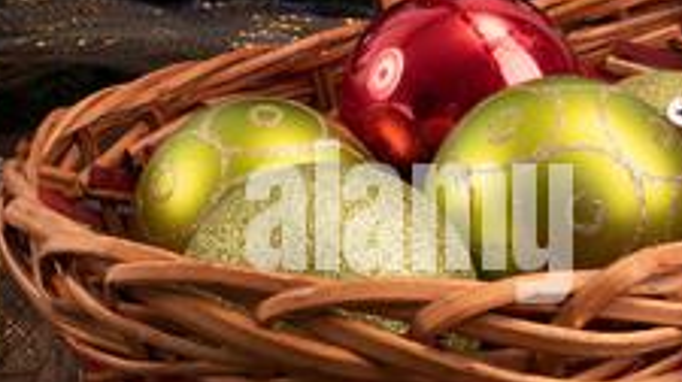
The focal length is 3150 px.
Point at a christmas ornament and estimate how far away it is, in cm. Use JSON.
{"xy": [331, 225], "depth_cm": 90.8}
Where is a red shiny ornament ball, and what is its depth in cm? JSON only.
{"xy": [444, 65], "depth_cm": 104.8}
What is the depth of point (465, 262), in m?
0.92
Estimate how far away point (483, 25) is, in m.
1.05
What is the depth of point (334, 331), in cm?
85.4
